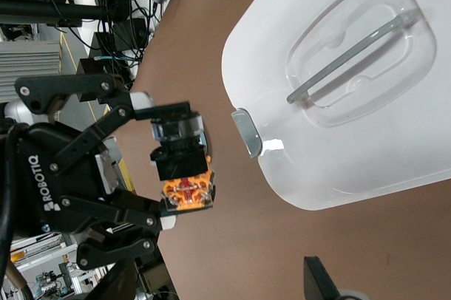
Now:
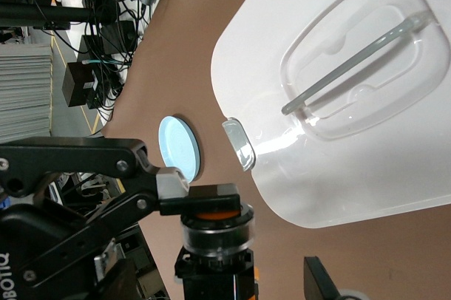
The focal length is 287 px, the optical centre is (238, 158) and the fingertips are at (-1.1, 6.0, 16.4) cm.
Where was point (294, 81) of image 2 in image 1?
[299, 73]
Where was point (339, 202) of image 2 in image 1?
[338, 184]
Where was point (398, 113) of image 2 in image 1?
[391, 101]
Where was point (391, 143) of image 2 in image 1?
[385, 128]
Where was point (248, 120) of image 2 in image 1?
[256, 110]
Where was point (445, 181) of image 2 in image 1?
[433, 161]
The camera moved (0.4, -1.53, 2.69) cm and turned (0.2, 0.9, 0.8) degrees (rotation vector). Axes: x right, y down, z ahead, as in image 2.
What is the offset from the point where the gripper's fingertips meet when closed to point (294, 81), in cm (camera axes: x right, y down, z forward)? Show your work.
Match in image 1: (299, 73)
Lens distortion: small
With the camera's turn undone = (299, 73) rotated by (-0.2, -0.9, -0.8) degrees = (293, 74)
Shift in y = 74 - 81 = -7 px, too small to triangulate
Depth: about 26.7 cm
Right of the camera = (x - centre x) * depth / focal length = (294 - 238) * 26.7 / 287 = 5.2 cm
Down from the camera = (y - centre y) * depth / focal length = (81 - 158) * 26.7 / 287 = -7.2 cm
From the fingertips = (right, down, depth) - fingertips = (5.2, -7.2, 26.7) - (-1.1, 6.0, 16.4) = (6.3, -13.2, 10.3) cm
Between the fingers? no
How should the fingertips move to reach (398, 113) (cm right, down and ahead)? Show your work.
Match in image 1: (391, 101)
Lens distortion: small
With the camera's turn undone = (391, 101) rotated by (-0.2, -0.9, -0.8) degrees = (384, 100)
Shift in x = 384 - 398 = -14 px
Pixels from centre = 384 - 238 = 146 px
Depth = (focal length * move right - pixels from centre * move ahead) / shift = (287 * 0.4 - 146 * 2.69) / (-14) = (114.8 - 392.74) / (-14) = -277.94 / (-14) = 19.9 cm
Right of the camera = (x - centre x) * depth / focal length = (398 - 238) * 19.9 / 287 = 11.1 cm
Down from the camera = (y - centre y) * depth / focal length = (113 - 158) * 19.9 / 287 = -3.1 cm
From the fingertips = (right, down, depth) - fingertips = (11.1, -3.1, 19.9) - (-1.1, 6.0, 16.4) = (12.2, -9.1, 3.5) cm
Between the fingers? no
